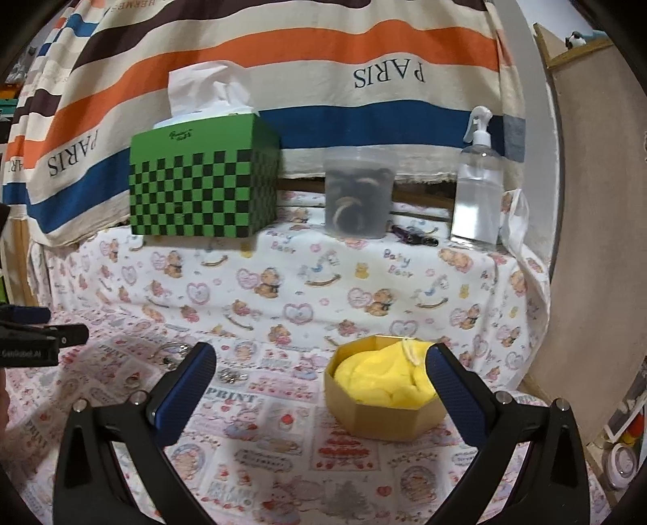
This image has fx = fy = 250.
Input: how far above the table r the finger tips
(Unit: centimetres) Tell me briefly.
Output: I'd estimate 11.1cm.
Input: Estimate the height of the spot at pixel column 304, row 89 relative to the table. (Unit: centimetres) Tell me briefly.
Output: Its height is 34.8cm.
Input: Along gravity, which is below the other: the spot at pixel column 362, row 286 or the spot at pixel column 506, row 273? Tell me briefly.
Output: The spot at pixel column 362, row 286 is lower.
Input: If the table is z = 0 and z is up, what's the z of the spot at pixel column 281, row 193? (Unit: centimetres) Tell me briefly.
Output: It's 18.8cm up.
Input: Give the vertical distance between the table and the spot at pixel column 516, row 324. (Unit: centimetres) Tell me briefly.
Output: Its height is 4.9cm.
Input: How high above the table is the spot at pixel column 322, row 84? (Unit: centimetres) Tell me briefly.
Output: It's 35.9cm up.
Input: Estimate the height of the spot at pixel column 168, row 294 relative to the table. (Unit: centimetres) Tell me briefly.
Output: It's 5.3cm up.
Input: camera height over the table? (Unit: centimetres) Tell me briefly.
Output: The camera is at 18.4cm.
